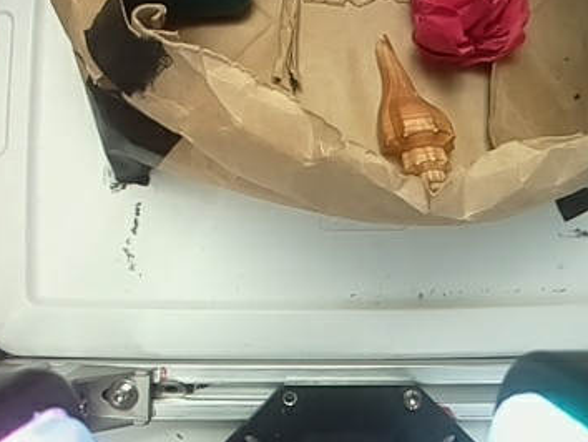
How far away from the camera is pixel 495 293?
28.1cm

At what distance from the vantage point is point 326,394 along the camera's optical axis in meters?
0.269

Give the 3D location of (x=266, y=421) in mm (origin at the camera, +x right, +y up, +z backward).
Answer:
(-13, -97, -264)

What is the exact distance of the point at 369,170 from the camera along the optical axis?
163 millimetres

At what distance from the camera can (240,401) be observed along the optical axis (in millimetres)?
278

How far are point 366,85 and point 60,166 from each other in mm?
167

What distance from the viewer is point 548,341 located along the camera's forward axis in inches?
10.95

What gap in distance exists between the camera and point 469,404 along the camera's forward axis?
0.275 meters

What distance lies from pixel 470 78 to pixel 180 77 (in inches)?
6.97

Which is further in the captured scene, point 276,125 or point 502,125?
point 502,125

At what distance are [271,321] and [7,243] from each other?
0.144 meters

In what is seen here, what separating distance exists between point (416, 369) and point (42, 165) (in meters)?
0.221

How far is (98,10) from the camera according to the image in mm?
170

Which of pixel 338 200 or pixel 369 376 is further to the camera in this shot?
pixel 369 376

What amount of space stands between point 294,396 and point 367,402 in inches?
1.39

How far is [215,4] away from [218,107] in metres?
0.131

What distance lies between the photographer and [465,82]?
0.286m

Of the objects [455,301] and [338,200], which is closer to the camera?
[338,200]

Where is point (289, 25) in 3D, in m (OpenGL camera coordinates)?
(-0.002, 0.100, -0.279)

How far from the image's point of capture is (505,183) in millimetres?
165

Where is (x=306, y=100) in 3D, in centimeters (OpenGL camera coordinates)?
(0.7, 6.2, -28.3)
